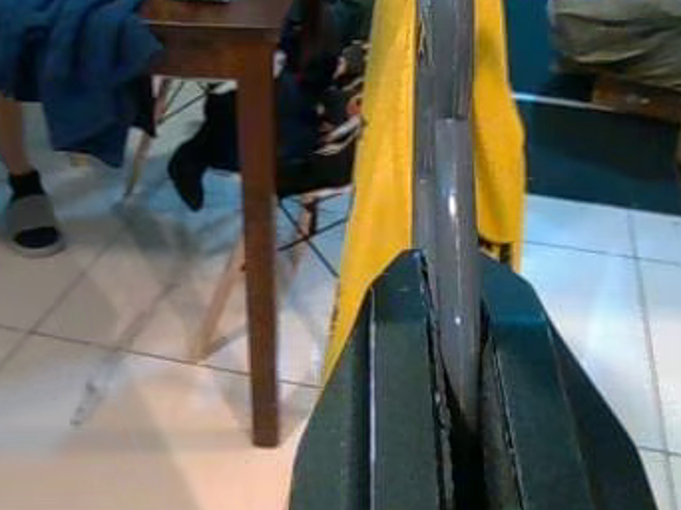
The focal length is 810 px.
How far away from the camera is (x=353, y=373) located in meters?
0.08

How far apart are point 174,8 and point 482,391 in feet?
3.06

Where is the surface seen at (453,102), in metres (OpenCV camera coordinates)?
(0.013, -0.018, 0.093)

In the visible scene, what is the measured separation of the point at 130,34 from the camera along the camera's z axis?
89.4cm

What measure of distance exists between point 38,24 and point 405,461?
929 millimetres

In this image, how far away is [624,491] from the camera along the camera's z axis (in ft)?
0.24

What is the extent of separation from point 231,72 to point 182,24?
0.08 metres

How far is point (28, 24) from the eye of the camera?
34.98 inches

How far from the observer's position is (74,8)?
89.0 centimetres

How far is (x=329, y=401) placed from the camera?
0.08 meters

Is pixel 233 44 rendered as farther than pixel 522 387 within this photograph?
Yes

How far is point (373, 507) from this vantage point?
0.227 feet

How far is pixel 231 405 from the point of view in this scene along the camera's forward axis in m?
1.31

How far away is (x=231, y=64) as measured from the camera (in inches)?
36.45

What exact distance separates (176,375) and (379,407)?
1.33 m

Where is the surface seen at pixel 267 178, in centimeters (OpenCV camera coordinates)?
(-9.1, -9.6, 100.4)

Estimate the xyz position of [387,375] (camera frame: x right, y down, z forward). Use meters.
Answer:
(0.004, 0.011, 0.078)

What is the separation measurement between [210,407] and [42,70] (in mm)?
613

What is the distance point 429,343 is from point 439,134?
0.03m
